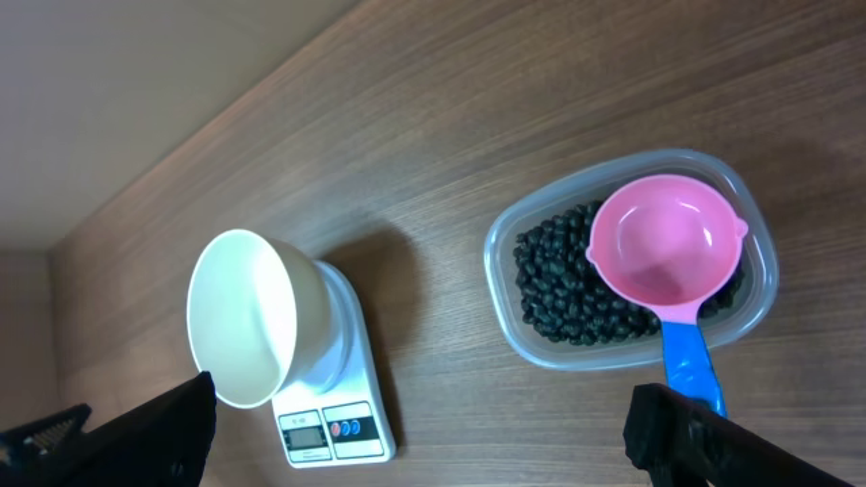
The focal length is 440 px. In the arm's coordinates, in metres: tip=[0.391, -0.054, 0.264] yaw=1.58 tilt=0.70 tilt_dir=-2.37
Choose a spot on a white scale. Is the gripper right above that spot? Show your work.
White scale: at (338, 422)
Going straight down, the gripper lands at: (600, 313)
Error right in the picture ≈ -0.262 m
Error up in the picture ≈ -0.132 m
Picture right, in the arm's axes = (cos(yaw), sin(yaw)) = (cos(1.58), sin(1.58)) = (-0.009, 1.000)
Picture up, in the arm's axes = (-sin(yaw), cos(yaw)) = (-1.000, -0.009)
Move = error right × picture right + error up × picture up = -0.262 × (-0.009, 1.000) + (-0.132) × (-1.000, -0.009) = (0.134, -0.261) m
Target = tip + move = (0.391, -0.054) + (0.134, -0.261) = (0.525, -0.315) m
Distance to move = √(0.134² + (-0.261)²) = 0.293 m
Lined up (within 0.02 m)? 0.293 ≥ 0.02, so no
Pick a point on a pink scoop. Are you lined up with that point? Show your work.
Pink scoop: at (661, 244)
Going straight down, the gripper lands at: (600, 313)
Error right in the picture ≈ 0.035 m
Error up in the picture ≈ 0.044 m
Picture right, in the arm's axes = (cos(yaw), sin(yaw)) = (cos(1.58), sin(1.58)) = (-0.009, 1.000)
Picture up, in the arm's axes = (-sin(yaw), cos(yaw)) = (-1.000, -0.009)
Move = error right × picture right + error up × picture up = 0.035 × (-0.009, 1.000) + 0.044 × (-1.000, -0.009) = (-0.044, 0.035) m
Target = tip + move = (0.391, -0.054) + (-0.044, 0.035) = (0.347, -0.019) m
Distance to move = √((-0.044)² + 0.035²) = 0.056 m
Lined up (within 0.02 m)? 0.056 ≥ 0.02, so no
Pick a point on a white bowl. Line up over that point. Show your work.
White bowl: at (246, 317)
Going straight down, the gripper lands at: (600, 313)
Error right in the picture ≈ -0.364 m
Error up in the picture ≈ -0.027 m
Picture right, in the arm's axes = (cos(yaw), sin(yaw)) = (cos(1.58), sin(1.58)) = (-0.009, 1.000)
Picture up, in the arm's axes = (-sin(yaw), cos(yaw)) = (-1.000, -0.009)
Move = error right × picture right + error up × picture up = -0.364 × (-0.009, 1.000) + (-0.027) × (-1.000, -0.009) = (0.030, -0.364) m
Target = tip + move = (0.391, -0.054) + (0.030, -0.364) = (0.421, -0.418) m
Distance to move = √(0.030² + (-0.364)²) = 0.365 m
Lined up to begin with (within 0.02 m)? 0.365 ≥ 0.02, so no
